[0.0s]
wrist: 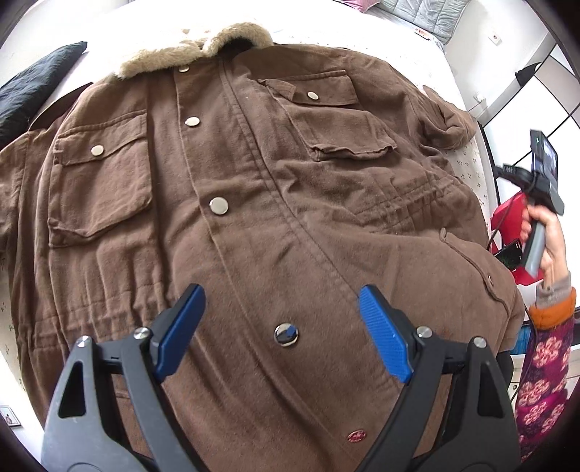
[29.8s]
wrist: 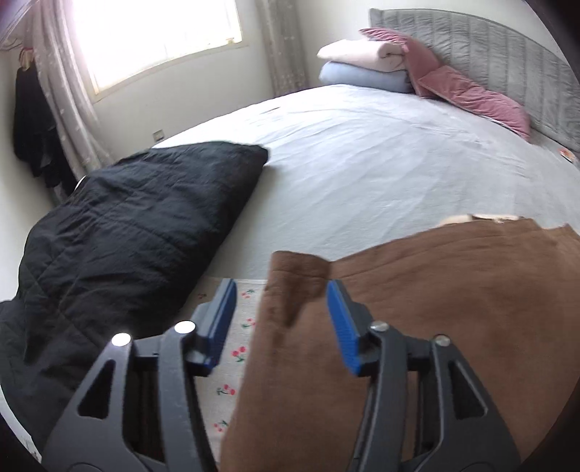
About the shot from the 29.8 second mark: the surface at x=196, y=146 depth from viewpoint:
43.6 centimeters
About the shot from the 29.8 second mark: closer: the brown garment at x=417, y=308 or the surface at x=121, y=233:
the brown garment at x=417, y=308
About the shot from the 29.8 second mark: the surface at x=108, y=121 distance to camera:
124.0 centimeters
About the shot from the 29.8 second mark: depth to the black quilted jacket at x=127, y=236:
21.1 centimeters
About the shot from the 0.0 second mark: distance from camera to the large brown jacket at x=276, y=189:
19.6 centimeters
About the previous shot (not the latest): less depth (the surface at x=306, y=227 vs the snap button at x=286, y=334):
the snap button at x=286, y=334
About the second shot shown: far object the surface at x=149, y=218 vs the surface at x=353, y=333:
the surface at x=149, y=218
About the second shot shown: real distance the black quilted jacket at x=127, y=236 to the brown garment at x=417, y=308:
29.2 centimeters
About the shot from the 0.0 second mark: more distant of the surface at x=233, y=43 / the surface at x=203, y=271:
the surface at x=233, y=43
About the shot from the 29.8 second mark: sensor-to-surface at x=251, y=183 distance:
39.1 centimeters
